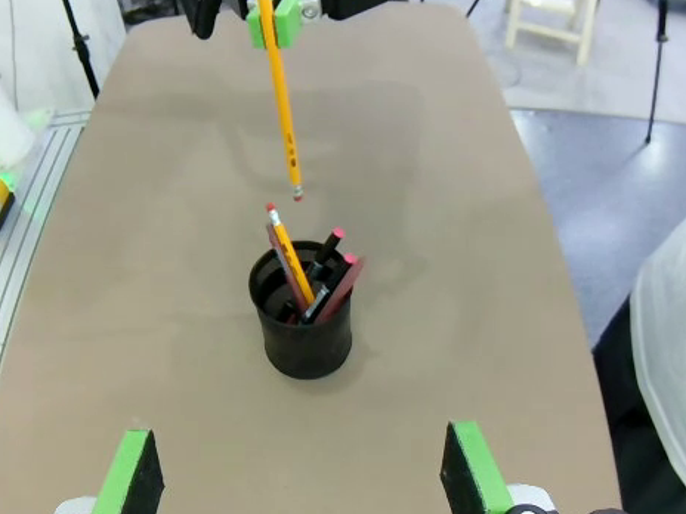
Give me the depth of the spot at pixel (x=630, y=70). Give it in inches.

98.6 in

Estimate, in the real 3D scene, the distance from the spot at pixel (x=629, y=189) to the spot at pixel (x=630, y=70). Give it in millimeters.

998 mm

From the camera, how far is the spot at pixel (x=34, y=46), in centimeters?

163.4 cm

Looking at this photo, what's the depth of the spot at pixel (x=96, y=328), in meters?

0.506 m

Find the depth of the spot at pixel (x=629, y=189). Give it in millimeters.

1964 mm

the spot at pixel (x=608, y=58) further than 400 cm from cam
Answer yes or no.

No

